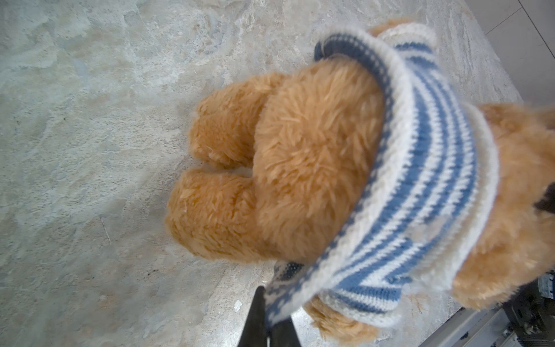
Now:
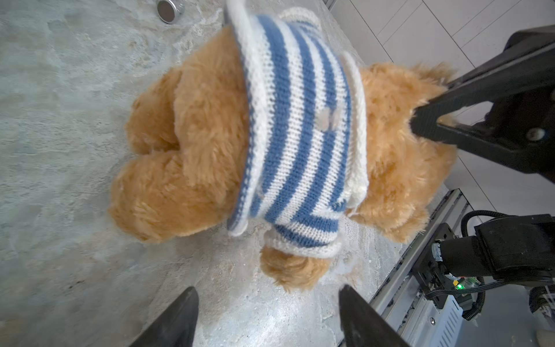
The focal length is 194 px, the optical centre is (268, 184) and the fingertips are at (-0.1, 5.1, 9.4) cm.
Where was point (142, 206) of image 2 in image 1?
[204, 235]
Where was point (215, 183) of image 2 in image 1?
[293, 248]
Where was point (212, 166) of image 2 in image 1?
[295, 235]
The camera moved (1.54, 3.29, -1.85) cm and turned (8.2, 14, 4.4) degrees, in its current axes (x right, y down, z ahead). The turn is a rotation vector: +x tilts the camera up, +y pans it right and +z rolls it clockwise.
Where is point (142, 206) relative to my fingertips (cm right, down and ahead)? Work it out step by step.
Same point in image 1: (204, 235)
Lens distortion: small
Without the rotation = (204, 235) rotated by (-8.2, -14, -4.4) degrees = (146, 283)
Disparity in y = 283 - 206 = 77 px
Pixels from centre = 283 - 184 = 99 px
Depth = (focal length × move down - pixels from centre × move ahead) / disparity = (194 × 3.29 - 99 × (-1.85)) / 77 = (638.26 - (-183.15)) / 77 = 821.41 / 77 = 10.7 cm
Right of the camera = (x - centre x) × depth / focal length = (142 - 268) × 10.7 / 194 = -6.9 cm
Down from the camera = (y - centre y) × depth / focal length = (206 - 184) × 10.7 / 194 = 1.2 cm
Offset = (right, down, depth) - fingertips = (-6.9, 1.2, 10.7) - (-0.1, 5.1, 9.4) = (-6.8, -3.9, 1.3) cm
Between the fingers? no
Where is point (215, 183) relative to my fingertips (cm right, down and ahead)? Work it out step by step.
Same point in image 1: (293, 248)
Lens distortion: small
Without the rotation = (293, 248) rotated by (-8.2, -14, -4.4) degrees = (252, 280)
Disparity in y = 280 - 183 = 97 px
Pixels from centre = 280 - 184 = 96 px
Depth = (focal length × move down - pixels from centre × move ahead) / disparity = (194 × 3.29 - 96 × (-1.85)) / 97 = (638.26 - (-177.6)) / 97 = 815.86 / 97 = 8.4 cm
Right of the camera = (x - centre x) × depth / focal length = (215 - 268) × 8.4 / 194 = -2.3 cm
Down from the camera = (y - centre y) × depth / focal length = (183 - 184) × 8.4 / 194 = 0.0 cm
Offset = (right, down, depth) - fingertips = (-2.3, 0.0, 8.4) - (-0.1, 5.1, 9.4) = (-2.2, -5.1, -1.0) cm
Between the fingers? no
